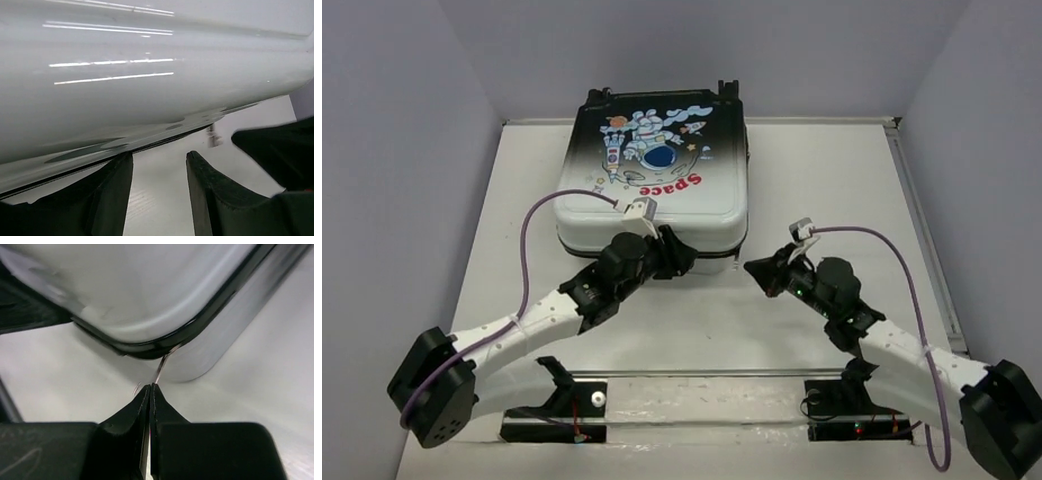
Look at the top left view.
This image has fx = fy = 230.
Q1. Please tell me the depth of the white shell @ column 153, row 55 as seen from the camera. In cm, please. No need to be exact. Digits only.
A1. 7

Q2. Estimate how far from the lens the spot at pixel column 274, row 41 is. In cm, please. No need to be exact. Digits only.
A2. 11

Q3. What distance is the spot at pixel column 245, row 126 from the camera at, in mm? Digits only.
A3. 472

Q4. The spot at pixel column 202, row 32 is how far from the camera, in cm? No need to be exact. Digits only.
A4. 9

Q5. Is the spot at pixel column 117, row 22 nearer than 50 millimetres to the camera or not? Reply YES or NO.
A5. NO

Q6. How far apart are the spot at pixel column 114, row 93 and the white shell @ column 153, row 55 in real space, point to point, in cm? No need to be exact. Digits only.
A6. 2

